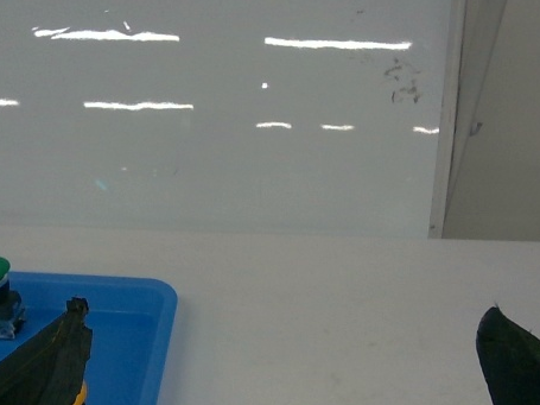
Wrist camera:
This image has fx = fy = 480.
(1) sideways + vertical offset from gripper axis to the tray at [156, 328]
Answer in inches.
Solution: 4 in left, 9 in down
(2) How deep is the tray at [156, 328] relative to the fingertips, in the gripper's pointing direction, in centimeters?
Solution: 25 cm
